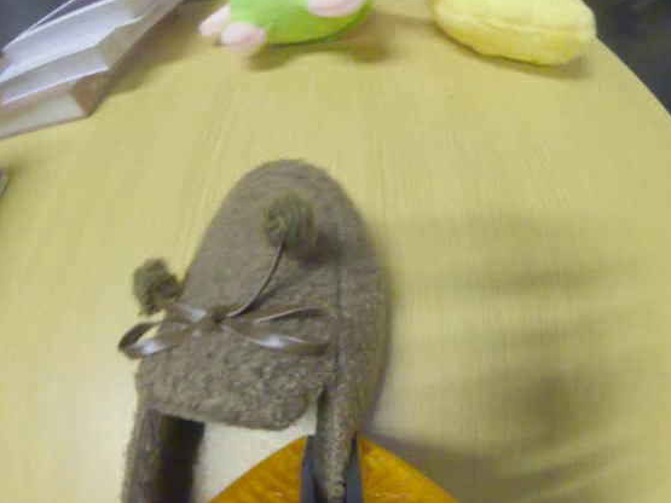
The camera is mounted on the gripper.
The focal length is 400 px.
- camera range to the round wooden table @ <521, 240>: 22.3 centimetres
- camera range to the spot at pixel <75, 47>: 28.5 centimetres
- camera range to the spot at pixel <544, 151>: 25.5 centimetres
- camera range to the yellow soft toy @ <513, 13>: 25.5 centimetres
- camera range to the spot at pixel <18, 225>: 27.5 centimetres
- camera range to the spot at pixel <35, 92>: 29.5 centimetres
